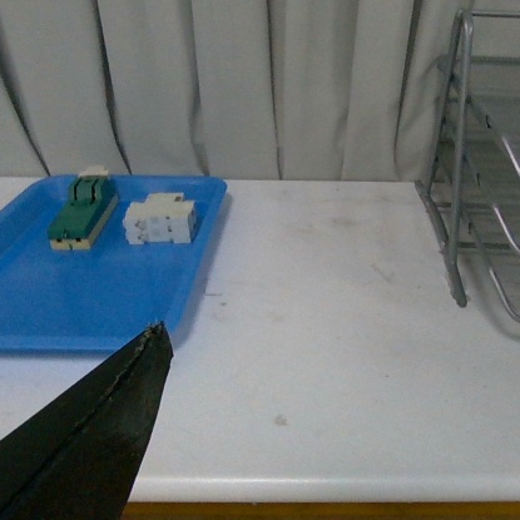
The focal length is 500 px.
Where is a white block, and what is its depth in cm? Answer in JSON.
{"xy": [159, 221], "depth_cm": 58.4}
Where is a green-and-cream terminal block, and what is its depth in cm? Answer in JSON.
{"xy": [83, 213], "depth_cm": 60.0}
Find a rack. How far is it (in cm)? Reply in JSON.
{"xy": [457, 169], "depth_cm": 52.6}
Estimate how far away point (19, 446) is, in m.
0.067
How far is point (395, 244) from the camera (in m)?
0.613
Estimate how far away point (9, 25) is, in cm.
61.3
